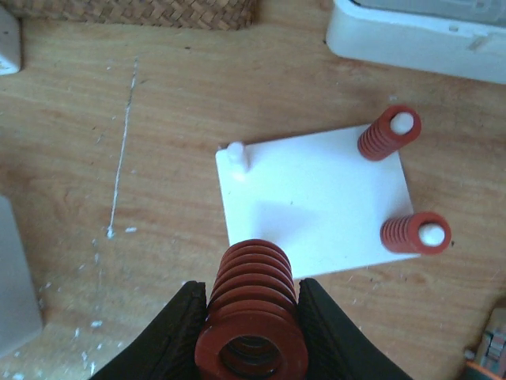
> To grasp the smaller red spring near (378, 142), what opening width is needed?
Around 27mm across.
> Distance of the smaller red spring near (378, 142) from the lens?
Around 238mm.
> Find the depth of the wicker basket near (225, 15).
It's 272mm away.
